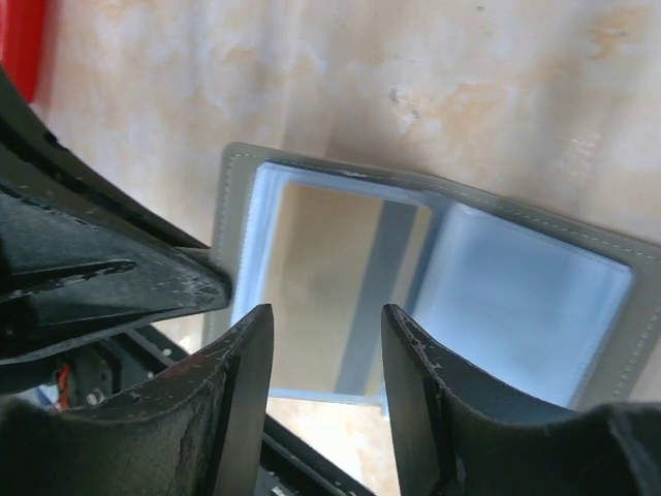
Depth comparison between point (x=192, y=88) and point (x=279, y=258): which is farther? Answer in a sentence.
Point (x=192, y=88) lies farther out.
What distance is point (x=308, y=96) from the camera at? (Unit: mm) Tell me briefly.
Somewhere near 193 millimeters.
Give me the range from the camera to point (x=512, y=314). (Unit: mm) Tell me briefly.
About 151 millimeters from the camera.
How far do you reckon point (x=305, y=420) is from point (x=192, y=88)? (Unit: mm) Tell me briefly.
183 millimeters
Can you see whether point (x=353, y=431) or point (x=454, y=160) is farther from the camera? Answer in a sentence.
Point (x=353, y=431) is the more distant one.
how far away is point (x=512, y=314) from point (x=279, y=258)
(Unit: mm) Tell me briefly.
Around 82 millimeters, point to point.
